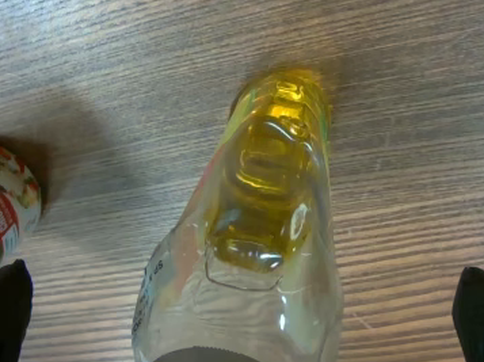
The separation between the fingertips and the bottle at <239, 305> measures 11 millimetres.
